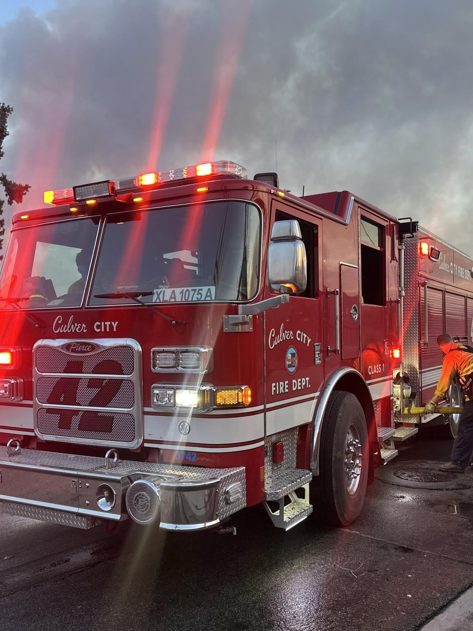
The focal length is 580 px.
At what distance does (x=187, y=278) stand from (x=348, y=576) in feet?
7.39

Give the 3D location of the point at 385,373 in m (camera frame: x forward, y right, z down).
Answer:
(6.01, 1.56, 0.61)

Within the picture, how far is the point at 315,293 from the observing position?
452 cm

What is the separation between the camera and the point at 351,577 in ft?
12.5

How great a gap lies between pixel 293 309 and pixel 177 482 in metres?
1.54

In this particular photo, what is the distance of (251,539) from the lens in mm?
4582

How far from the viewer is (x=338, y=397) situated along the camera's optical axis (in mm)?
4699

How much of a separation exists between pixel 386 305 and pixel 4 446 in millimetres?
3886

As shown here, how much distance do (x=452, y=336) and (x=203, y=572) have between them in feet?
17.8

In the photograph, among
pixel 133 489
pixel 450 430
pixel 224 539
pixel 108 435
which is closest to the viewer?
pixel 133 489

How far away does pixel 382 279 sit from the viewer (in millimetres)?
6055

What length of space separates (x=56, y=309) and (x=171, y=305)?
3.30 ft

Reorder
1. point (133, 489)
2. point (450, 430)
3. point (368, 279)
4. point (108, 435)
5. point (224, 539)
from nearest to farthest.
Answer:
point (133, 489), point (108, 435), point (224, 539), point (368, 279), point (450, 430)

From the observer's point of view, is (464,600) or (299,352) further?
(299,352)

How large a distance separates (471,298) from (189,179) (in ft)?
21.6

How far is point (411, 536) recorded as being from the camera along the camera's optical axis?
15.0 feet

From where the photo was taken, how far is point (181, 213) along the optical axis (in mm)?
3946

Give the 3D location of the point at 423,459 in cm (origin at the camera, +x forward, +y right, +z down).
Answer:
(726, 238, 183)

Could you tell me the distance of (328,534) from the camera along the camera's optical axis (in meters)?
4.63

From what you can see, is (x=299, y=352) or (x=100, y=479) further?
(x=299, y=352)

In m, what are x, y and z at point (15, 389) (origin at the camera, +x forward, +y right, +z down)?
(4.25, -1.59, 0.53)

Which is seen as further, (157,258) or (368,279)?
(368,279)

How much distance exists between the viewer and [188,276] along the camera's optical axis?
148 inches
